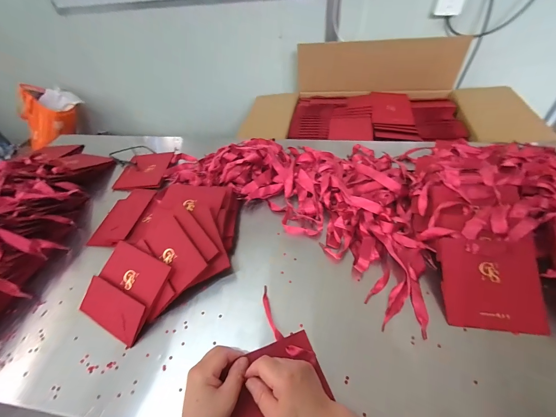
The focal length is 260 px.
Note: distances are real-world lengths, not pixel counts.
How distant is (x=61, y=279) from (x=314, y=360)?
1.800 ft

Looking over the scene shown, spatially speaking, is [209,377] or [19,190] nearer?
[209,377]

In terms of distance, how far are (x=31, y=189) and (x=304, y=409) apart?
672 mm

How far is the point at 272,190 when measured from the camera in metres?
0.605

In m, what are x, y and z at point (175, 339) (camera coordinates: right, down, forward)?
(-0.169, 0.217, 0.424)

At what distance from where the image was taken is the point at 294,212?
584 mm

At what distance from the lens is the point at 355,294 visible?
1.553ft

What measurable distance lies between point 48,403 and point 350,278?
50.7 centimetres

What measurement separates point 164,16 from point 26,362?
1675mm

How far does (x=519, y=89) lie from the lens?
112.0cm

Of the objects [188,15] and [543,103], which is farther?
[188,15]

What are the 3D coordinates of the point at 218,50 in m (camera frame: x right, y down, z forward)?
(-0.349, -0.920, 1.500)

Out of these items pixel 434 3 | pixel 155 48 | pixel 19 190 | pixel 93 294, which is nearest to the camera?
pixel 93 294

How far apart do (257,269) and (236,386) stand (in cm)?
20.2

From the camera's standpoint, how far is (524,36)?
1.015m

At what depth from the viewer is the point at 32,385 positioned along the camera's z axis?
395 millimetres

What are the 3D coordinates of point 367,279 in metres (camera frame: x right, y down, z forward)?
(0.167, 0.133, 0.481)

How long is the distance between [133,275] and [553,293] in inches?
28.84

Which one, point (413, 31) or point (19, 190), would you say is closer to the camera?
point (19, 190)

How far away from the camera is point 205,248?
1.575ft

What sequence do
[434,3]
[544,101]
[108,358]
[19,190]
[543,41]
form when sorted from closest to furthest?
[108,358] → [19,190] → [434,3] → [543,41] → [544,101]

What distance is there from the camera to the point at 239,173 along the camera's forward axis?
595mm

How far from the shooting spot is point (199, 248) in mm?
478
